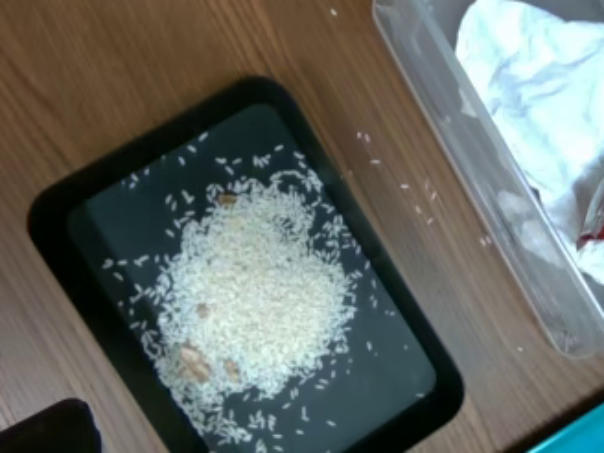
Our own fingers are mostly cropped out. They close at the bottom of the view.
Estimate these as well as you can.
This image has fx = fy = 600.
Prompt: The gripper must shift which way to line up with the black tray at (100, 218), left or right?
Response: left

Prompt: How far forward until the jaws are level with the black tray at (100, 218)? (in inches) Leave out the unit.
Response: 12

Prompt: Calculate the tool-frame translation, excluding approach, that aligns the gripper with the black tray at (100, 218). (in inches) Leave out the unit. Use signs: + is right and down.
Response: [-8, 4]

